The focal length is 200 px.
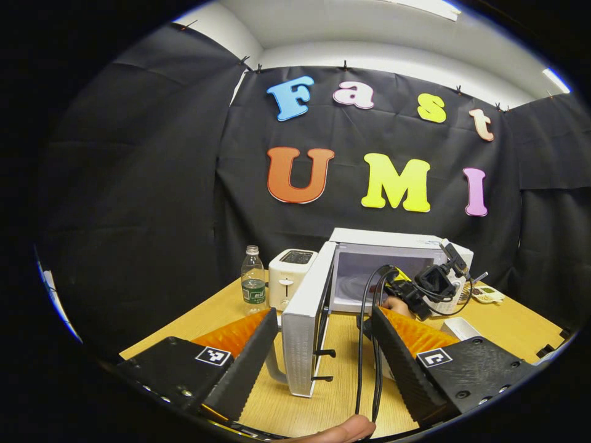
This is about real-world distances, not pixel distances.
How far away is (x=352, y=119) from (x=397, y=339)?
39.57 inches

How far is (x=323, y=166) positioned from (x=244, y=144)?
398 mm

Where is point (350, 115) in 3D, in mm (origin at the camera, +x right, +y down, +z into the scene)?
(248, -604, 820)

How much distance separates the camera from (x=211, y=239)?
86.1 cm

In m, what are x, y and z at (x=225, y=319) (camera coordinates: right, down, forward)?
(-0.192, 0.278, 0.424)

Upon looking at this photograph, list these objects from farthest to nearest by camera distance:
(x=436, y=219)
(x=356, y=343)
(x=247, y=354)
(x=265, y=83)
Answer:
(x=265, y=83), (x=436, y=219), (x=356, y=343), (x=247, y=354)

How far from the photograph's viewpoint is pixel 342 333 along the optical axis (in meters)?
0.39

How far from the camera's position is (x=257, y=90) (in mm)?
850

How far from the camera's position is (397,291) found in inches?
11.42

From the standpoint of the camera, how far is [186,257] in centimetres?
75.1

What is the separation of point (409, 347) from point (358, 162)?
87.9 centimetres

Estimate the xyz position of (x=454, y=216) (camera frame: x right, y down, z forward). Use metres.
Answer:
(0.743, -0.033, 0.706)

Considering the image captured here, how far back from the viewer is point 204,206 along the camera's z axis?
0.81m

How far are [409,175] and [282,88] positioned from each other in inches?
33.75

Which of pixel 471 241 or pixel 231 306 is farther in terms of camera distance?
pixel 471 241

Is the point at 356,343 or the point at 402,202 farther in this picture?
the point at 402,202

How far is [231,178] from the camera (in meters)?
0.86

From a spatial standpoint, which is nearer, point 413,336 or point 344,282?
point 413,336

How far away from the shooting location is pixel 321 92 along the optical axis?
83.3 centimetres

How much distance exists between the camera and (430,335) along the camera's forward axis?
76 mm

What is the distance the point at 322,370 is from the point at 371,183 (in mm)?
811

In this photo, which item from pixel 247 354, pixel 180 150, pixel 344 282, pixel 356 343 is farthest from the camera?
pixel 180 150

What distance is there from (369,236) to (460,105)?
45.29 inches
